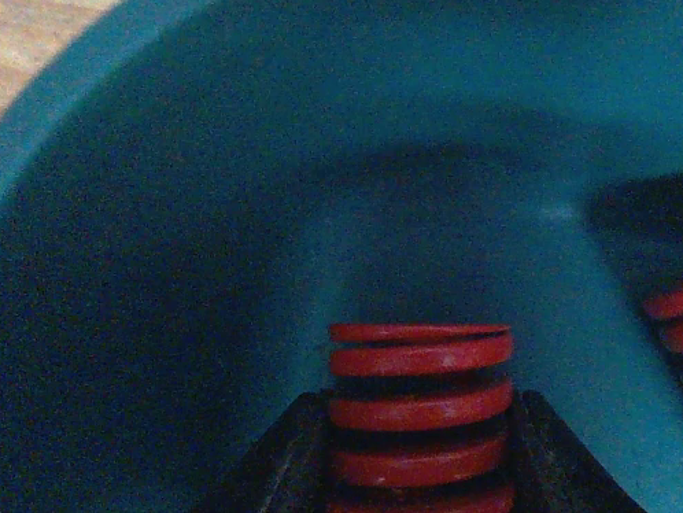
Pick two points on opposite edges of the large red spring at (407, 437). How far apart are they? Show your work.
True span ≈ 2.7 cm
Endpoints: (335, 437), (506, 437)
Span in the image = 506 - 335 = 171 px
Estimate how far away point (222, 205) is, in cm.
7.8
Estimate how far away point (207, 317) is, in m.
0.089
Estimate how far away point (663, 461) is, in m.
0.097
